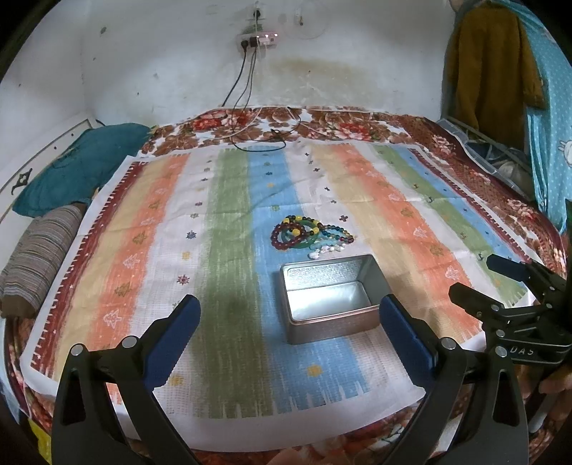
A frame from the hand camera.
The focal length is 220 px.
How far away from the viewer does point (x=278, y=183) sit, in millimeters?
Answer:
About 573 mm.
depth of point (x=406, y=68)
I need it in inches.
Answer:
About 32.6 in.
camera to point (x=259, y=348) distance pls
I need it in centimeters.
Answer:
About 26.3 cm.
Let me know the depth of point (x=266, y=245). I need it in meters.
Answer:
About 0.412 m.
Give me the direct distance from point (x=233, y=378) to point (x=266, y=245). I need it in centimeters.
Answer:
About 24.6 cm.
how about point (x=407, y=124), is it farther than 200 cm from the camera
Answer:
No.
